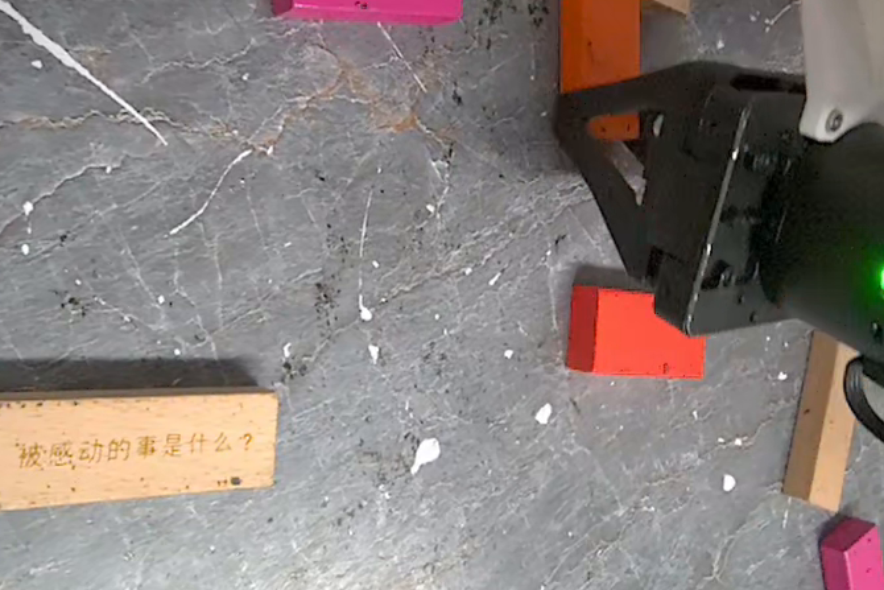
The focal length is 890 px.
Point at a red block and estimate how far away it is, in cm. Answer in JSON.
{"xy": [619, 334], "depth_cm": 32.7}
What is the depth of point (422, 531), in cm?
29.5
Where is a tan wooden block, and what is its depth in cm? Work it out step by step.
Position in the image: (91, 444)
Opposite edges: (123, 392), (126, 499)
Size in the image = sqrt((126 - 123)^2 + (499 - 392)^2) = 107 px
True size: about 2.6 cm
Depth = focal length * true size / size in the image = 890 * 2.6 / 107 = 21.6 cm
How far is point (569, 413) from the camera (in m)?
0.333
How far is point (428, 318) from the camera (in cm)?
29.7
